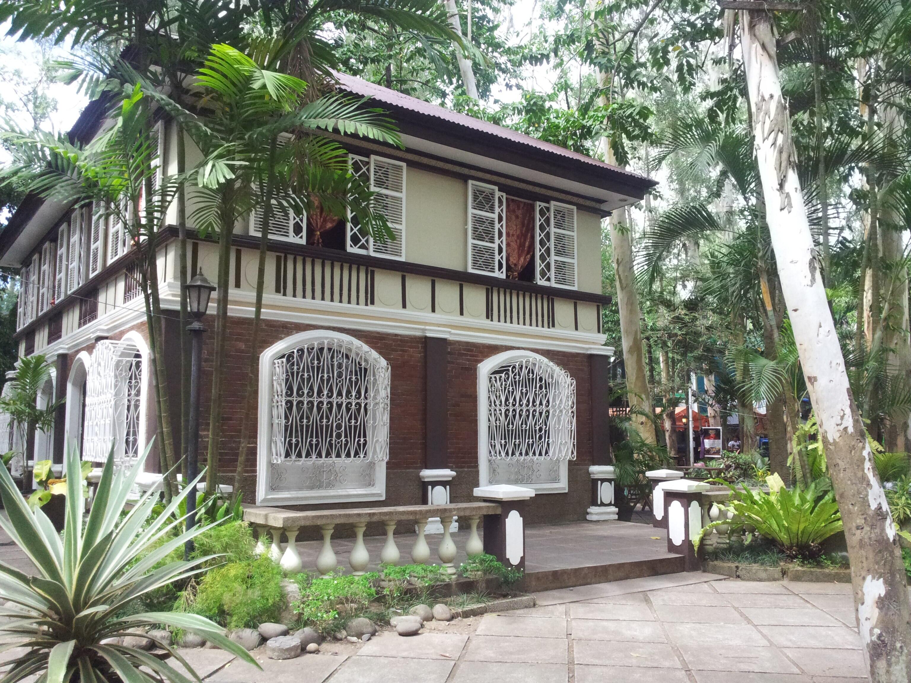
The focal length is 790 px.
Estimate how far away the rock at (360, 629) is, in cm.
589.8
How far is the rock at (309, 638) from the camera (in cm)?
564.1
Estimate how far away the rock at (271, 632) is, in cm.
569.5
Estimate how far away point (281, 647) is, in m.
5.438
